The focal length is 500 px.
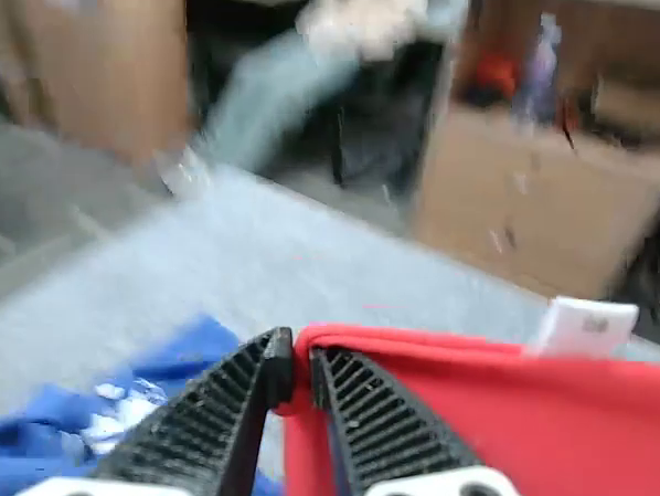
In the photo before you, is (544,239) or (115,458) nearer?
(115,458)

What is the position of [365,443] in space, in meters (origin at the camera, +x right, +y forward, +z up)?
(0.006, 0.089, -0.035)

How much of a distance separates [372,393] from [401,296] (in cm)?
40.9

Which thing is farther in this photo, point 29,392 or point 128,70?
point 128,70

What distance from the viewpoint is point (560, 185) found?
47.05 inches

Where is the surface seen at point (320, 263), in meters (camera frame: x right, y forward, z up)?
(-0.010, 0.529, -0.016)

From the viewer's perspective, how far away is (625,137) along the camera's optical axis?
1.154m

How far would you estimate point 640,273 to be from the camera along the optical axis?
164.6 centimetres

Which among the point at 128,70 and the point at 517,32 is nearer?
the point at 517,32

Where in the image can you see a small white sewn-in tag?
(592, 320)

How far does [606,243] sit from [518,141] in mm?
323

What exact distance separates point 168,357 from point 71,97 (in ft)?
6.324

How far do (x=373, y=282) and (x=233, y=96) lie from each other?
135.8 cm

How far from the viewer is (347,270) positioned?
525 millimetres

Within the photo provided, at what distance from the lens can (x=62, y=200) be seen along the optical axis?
170.7 centimetres

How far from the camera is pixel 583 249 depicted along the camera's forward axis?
1257 millimetres

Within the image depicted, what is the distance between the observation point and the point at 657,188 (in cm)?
109.6

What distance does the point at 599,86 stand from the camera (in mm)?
1193
